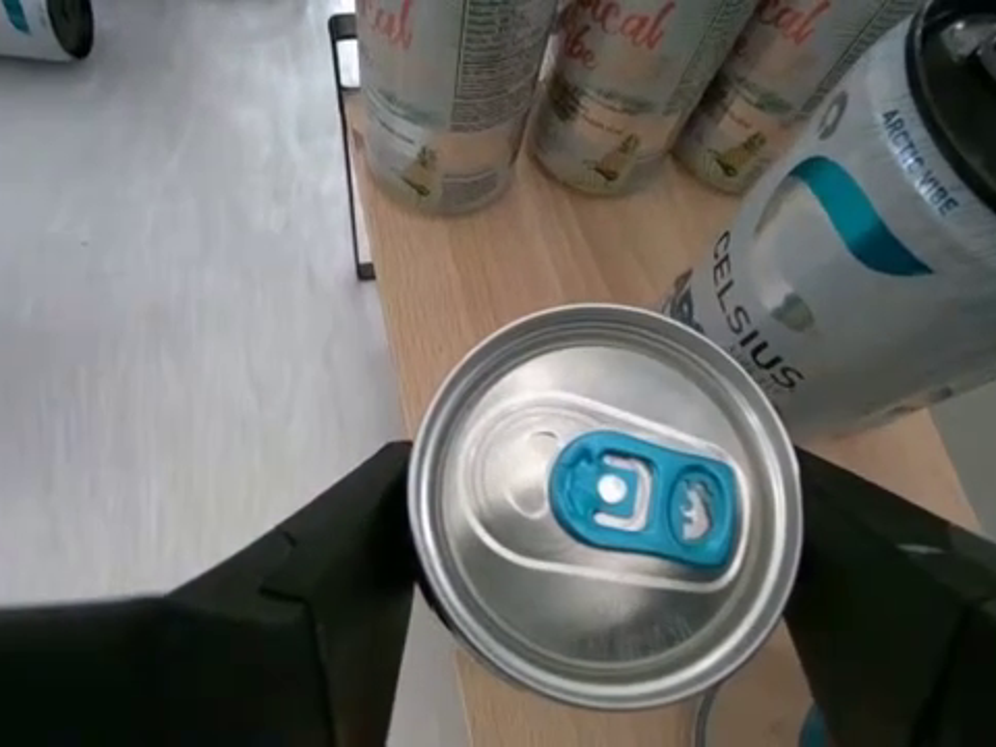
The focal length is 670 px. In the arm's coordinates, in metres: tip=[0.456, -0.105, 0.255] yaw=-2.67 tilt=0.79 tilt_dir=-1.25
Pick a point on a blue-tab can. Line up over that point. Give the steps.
Blue-tab can: at (602, 499)
Going straight down, the gripper lands at: (588, 485)
Offset right in the picture: about -0.002 m
Offset up in the picture: about -0.007 m
Picture right, in the arm's axes = (cos(yaw), sin(yaw)) = (cos(-2.67), sin(-2.67)) = (-0.891, -0.454)
Picture up, in the arm's axes = (-sin(yaw), cos(yaw)) = (0.454, -0.891)
Move = offset right * picture right + offset up * picture up = -0.002 * (-0.891, -0.454) + (-0.007) * (0.454, -0.891) = (-0.001, 0.007) m
New position = tip + move = (0.456, -0.105) + (-0.001, 0.007) = (0.455, -0.098) m
Length of the move = sqrt((-0.001)^2 + 0.007^2) = 0.007 m
Lined up to begin with (within 0.02 m)? 0.007 < 0.02, so yes
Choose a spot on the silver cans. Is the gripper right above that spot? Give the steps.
Silver cans: at (582, 94)
Going straight down, the gripper lands at: (588, 485)
Offset right in the picture: about 0.017 m
Offset up in the picture: about 0.147 m
Picture right, in the arm's axes = (cos(yaw), sin(yaw)) = (cos(-2.67), sin(-2.67)) = (-0.891, -0.454)
Picture up, in the arm's axes = (-sin(yaw), cos(yaw)) = (0.454, -0.891)
Move = offset right * picture right + offset up * picture up = 0.017 * (-0.891, -0.454) + 0.147 * (0.454, -0.891) = (0.052, -0.139) m
New position = tip + move = (0.456, -0.105) + (0.052, -0.139) = (0.508, -0.244) m
Length of the move = sqrt(0.052^2 + (-0.139)^2) = 0.148 m
Lined up (within 0.02 m)? 0.148 >= 0.02, so no
